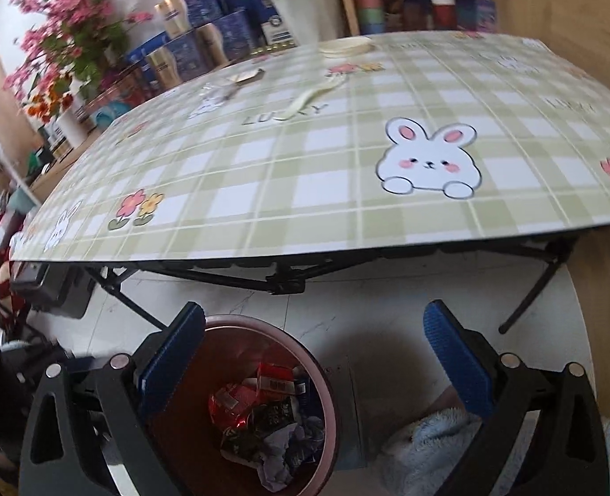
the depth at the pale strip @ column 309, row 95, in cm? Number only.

26.7

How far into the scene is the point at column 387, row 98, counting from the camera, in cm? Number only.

23.1

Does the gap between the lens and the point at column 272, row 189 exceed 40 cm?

No

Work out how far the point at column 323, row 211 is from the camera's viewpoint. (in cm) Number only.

16.1

